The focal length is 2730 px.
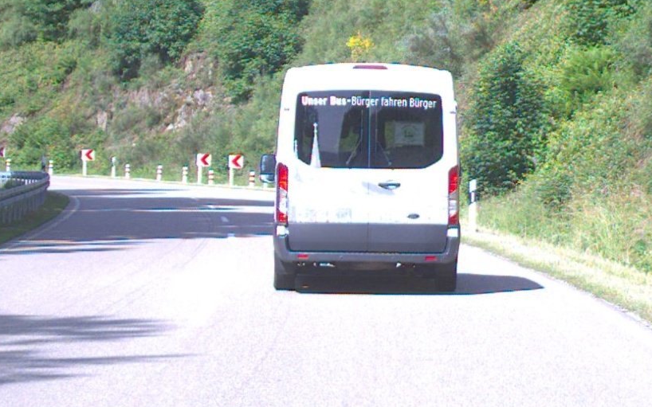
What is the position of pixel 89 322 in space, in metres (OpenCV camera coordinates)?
(-2.06, 1.02, 23.93)

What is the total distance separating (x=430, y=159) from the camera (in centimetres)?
2832

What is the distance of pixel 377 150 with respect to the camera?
92.9ft

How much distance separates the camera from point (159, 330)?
22918 mm

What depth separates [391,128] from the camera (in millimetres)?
28378

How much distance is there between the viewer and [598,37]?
7359 centimetres

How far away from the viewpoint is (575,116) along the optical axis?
67.8 metres

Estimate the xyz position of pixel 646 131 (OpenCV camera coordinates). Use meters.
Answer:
(6.96, -1.55, 59.24)

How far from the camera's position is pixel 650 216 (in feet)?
143

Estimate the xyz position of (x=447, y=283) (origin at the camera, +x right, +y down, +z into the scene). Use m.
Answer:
(1.36, 0.90, 30.47)

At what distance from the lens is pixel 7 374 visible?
60.6ft

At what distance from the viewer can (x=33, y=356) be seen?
1998 centimetres

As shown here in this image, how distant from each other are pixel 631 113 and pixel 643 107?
4.48 m
